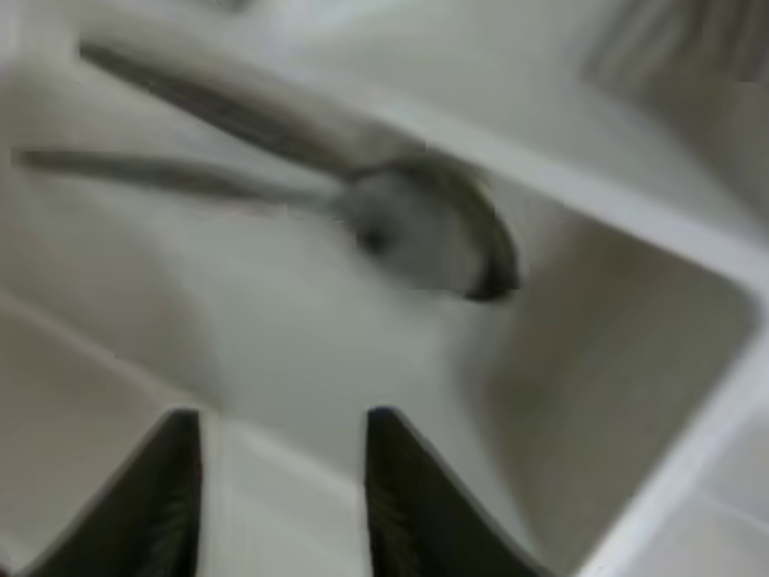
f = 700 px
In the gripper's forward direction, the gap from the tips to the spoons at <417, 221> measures 0.080 m.
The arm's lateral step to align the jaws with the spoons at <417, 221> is 0.032 m right.
